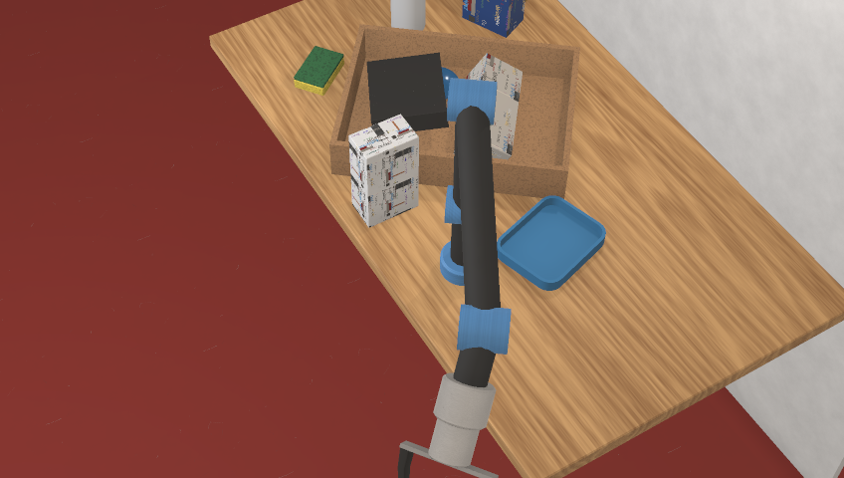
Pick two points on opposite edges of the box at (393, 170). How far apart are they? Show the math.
True span ≈ 11.0 cm
Edge pixels: (350, 172), (418, 169)
Span in the image = √((418 - 350)² + (172 - 169)²) = 68 px
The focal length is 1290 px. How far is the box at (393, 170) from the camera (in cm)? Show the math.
Depth = focal length · true span / span in the image = 1290 · 11.0 / 68 = 208.7 cm
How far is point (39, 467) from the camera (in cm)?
279.4
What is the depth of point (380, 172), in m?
2.059
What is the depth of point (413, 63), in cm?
227.8
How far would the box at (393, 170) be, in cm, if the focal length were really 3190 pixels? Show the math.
Depth = focal length · true span / span in the image = 3190 · 11.0 / 68 = 516.0 cm
